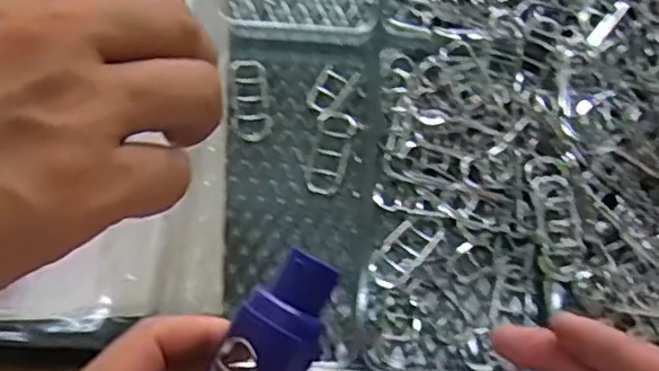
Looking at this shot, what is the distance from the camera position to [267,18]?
43.5cm

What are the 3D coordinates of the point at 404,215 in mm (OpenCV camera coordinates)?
(44, 17, 385)

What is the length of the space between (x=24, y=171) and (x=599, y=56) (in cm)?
32.5

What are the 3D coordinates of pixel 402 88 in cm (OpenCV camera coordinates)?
(4.5, -5.9, 40.2)

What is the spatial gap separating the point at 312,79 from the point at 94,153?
0.260m

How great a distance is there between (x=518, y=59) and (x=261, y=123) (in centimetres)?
15.9

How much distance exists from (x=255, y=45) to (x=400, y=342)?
20.6 centimetres

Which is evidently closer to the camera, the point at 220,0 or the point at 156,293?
the point at 156,293

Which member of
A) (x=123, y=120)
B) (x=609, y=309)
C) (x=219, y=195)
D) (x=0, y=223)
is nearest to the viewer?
(x=0, y=223)

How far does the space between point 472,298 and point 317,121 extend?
0.456 ft

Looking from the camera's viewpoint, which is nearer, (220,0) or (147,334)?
(147,334)

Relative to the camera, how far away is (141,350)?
0.264 meters

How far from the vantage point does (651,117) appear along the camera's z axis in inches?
14.77

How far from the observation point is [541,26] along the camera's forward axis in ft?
1.296

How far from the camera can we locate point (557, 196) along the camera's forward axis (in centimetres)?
36.6

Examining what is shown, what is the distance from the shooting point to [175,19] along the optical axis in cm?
20.2

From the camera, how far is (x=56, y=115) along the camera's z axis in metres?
0.167

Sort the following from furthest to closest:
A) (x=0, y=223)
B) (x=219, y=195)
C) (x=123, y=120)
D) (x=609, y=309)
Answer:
1. (x=219, y=195)
2. (x=609, y=309)
3. (x=123, y=120)
4. (x=0, y=223)

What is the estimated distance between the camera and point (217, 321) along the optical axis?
281 millimetres

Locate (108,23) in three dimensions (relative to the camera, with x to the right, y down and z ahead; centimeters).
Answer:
(-6.2, -4.5, 18.4)

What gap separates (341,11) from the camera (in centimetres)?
43.8

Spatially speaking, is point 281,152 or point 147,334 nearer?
point 147,334

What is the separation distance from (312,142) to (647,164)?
19.2 cm
